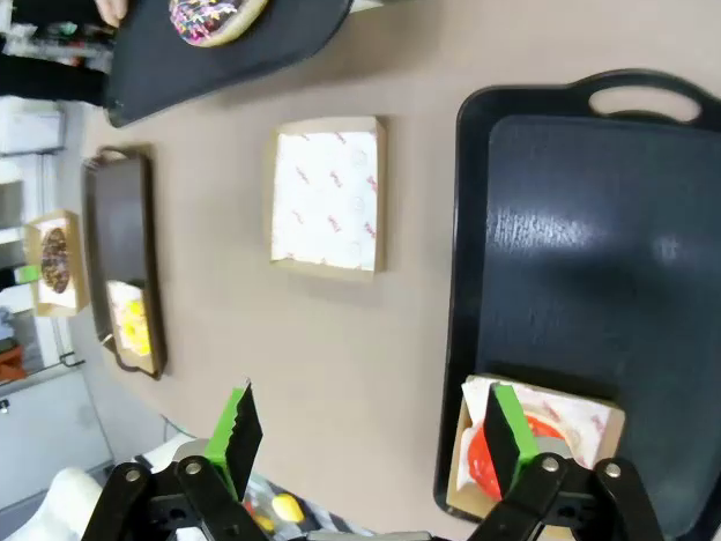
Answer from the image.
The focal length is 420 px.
Please report the distance between the lens and the spot at <349, 356>. -> 426 mm
What is the range offset of the spot at <17, 140> behind the spot at <537, 150>? -> 2488 mm
Which is at less depth: the spot at <218, 229> or the spot at <156, 32>? -> The spot at <156, 32>
Which of the spot at <372, 103> and the spot at <572, 357> is the camera farther from? -> The spot at <372, 103>
